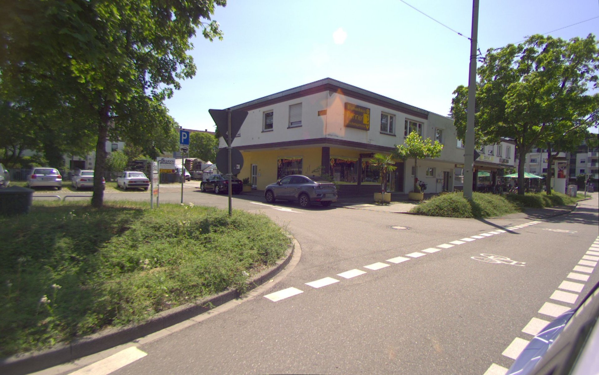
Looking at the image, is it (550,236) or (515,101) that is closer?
(550,236)

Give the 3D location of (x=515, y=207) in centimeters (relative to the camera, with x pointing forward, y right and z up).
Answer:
(1617, 1148, -121)

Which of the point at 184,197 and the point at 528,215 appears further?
the point at 184,197

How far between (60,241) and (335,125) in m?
15.8

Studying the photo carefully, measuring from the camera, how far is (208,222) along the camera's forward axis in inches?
226

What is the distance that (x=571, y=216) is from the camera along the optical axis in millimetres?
15170

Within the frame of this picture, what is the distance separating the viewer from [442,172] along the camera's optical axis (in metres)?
31.7

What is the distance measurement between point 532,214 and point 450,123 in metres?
14.6

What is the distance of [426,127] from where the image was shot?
25.5 m

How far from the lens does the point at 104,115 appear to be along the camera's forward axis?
13.2 metres

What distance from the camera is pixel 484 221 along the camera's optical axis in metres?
12.1

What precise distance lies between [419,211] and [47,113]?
15.8 metres

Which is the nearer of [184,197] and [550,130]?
[184,197]

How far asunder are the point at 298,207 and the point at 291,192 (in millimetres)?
1040

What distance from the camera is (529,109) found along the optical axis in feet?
60.1

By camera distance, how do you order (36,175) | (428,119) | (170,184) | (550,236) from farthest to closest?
(170,184) > (428,119) > (36,175) > (550,236)

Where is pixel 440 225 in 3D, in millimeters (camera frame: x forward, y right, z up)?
(10648, 4990, -1357)

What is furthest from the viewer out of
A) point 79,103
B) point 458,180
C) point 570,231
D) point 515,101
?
point 458,180

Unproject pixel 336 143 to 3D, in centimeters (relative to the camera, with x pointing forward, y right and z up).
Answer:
(1941, 258, 241)

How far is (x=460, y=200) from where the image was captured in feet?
46.2

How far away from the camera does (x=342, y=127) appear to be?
62.2 ft

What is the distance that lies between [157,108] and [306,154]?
1154cm

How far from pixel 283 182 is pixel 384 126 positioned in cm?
1015
